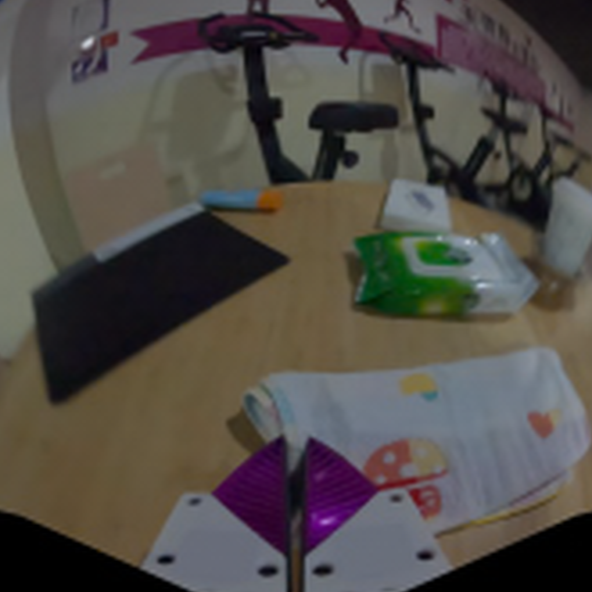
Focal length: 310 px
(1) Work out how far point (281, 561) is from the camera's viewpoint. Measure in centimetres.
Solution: 6.0 centimetres
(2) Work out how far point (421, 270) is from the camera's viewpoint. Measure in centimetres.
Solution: 30.7 centimetres
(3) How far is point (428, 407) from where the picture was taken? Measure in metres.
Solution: 0.210 metres
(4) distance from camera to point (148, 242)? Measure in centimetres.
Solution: 42.4 centimetres
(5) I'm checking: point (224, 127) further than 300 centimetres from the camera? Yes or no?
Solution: no
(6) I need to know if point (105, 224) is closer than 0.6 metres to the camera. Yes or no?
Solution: no
